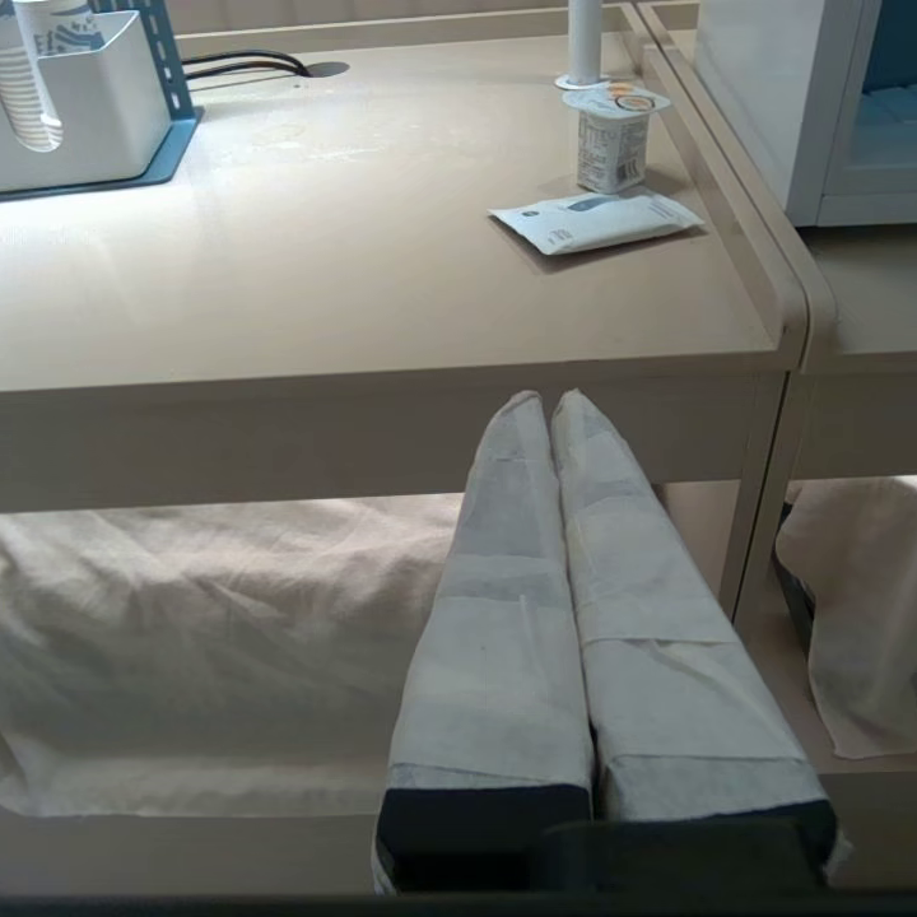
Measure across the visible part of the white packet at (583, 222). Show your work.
Real span ~ 11.9 cm
Opposite edges: (519, 233), (683, 206)
Span in pixels = sqrt((683 - 519)**2 + (233 - 206)**2) = 166 px
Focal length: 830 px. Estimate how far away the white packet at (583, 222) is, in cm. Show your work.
Depth = focal length * real span / span in pixels = 830 * 11.9 / 166 = 59.5 cm
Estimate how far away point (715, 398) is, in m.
0.478
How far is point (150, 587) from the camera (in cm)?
78.7
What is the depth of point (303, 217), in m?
0.624
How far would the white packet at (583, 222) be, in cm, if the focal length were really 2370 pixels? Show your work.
Depth = focal length * real span / span in pixels = 2370 * 11.9 / 166 = 169.9 cm
